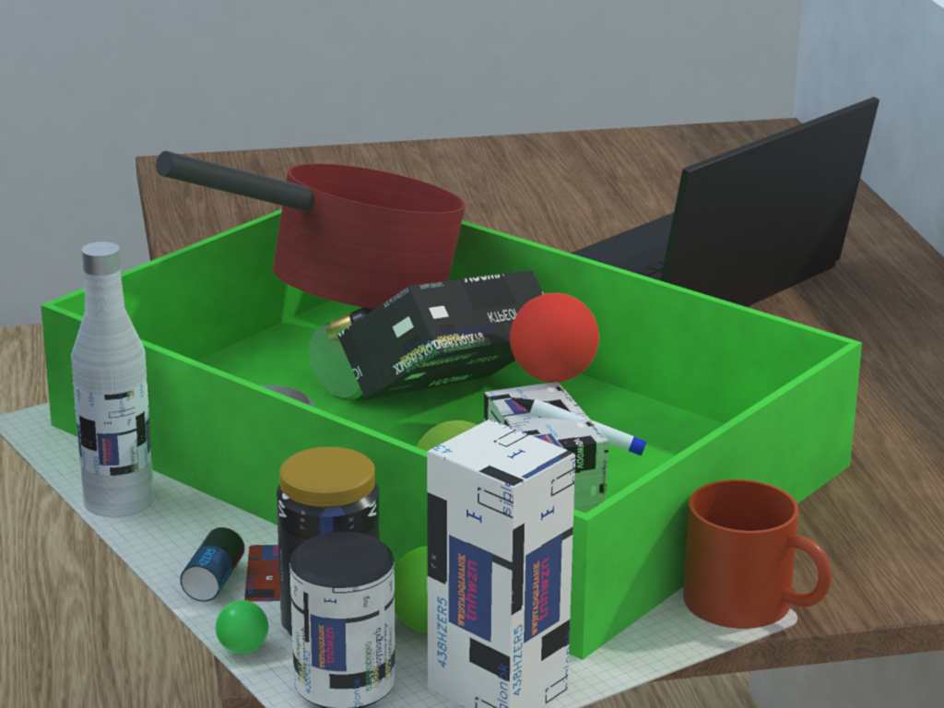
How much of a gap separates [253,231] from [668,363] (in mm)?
429

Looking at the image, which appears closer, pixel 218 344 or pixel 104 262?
pixel 104 262

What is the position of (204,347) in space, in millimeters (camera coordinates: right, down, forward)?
(-260, -7, 2018)

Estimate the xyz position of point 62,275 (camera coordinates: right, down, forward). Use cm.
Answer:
(-83.8, -16.1, 425.1)

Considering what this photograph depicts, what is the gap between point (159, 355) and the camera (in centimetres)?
176.1

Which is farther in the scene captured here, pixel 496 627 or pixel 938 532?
pixel 938 532

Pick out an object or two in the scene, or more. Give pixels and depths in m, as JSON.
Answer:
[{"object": "bottle", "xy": [111, 395], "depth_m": 1.696}, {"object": "ball", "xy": [241, 627], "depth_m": 1.537}]

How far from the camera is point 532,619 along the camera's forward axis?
145.5 centimetres

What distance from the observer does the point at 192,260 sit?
1.97 meters

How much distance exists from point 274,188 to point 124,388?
256mm

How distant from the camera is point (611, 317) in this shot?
1.95 metres

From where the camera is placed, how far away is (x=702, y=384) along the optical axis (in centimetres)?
190.5

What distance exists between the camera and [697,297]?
73.85 inches

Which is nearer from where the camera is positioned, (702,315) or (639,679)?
(639,679)

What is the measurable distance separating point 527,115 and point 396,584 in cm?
291.1

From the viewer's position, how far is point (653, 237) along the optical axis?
2296 millimetres

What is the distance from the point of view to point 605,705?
306.4cm

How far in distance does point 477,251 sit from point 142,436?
0.44m
